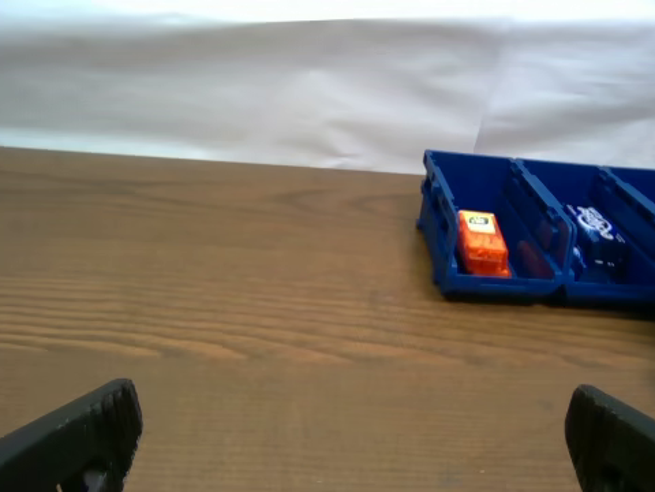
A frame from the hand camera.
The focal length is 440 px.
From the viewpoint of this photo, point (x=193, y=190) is 54.2 centimetres away.
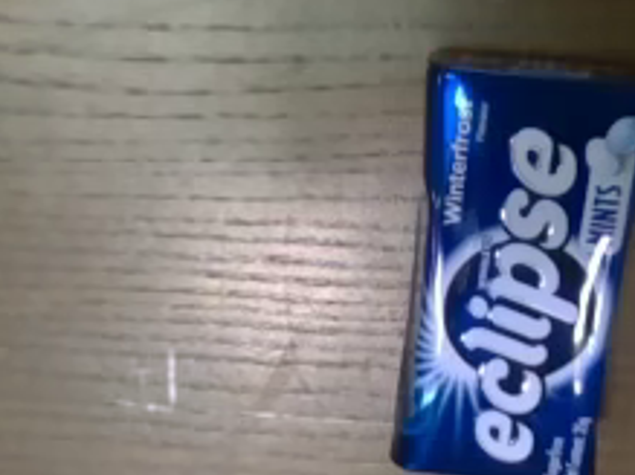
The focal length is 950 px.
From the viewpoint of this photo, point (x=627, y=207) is 15.5 centimetres away.
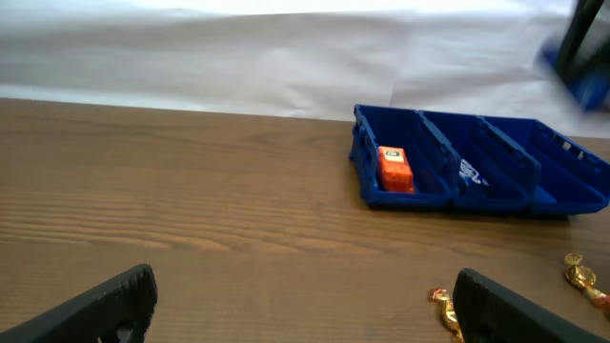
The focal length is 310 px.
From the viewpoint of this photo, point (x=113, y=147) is 47.1 centimetres away.
